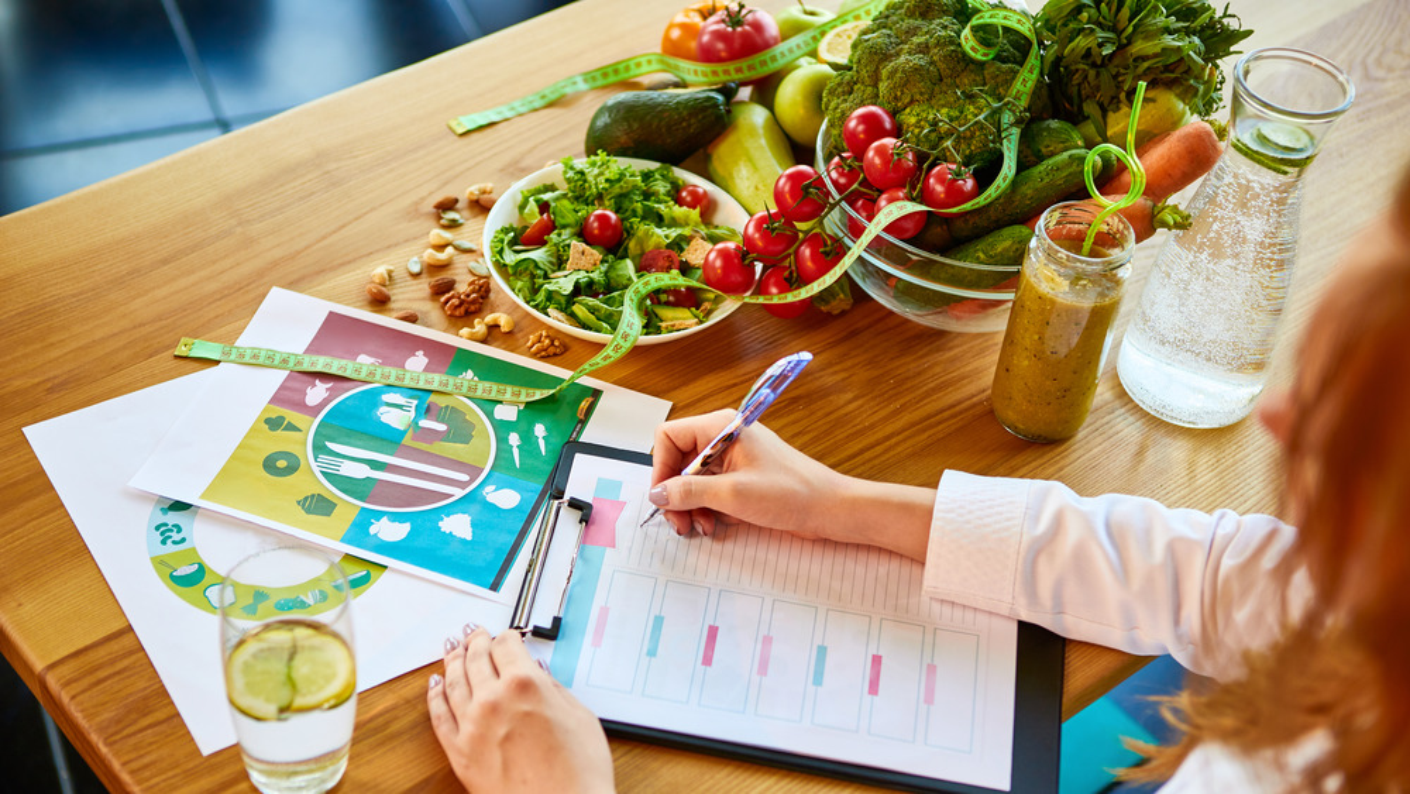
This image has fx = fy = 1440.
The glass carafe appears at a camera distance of 90.5cm.
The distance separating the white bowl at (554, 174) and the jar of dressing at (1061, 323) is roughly 42.7cm.
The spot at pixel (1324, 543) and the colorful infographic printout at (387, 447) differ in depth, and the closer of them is the spot at pixel (1324, 543).
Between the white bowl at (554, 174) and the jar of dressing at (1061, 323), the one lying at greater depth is the white bowl.
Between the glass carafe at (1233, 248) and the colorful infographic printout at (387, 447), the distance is 55.6cm.
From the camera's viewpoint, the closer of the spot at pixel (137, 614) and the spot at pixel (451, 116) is the spot at pixel (137, 614).
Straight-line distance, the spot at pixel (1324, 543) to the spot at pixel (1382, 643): 4.8cm.
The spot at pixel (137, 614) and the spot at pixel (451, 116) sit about 51.9cm from each other.
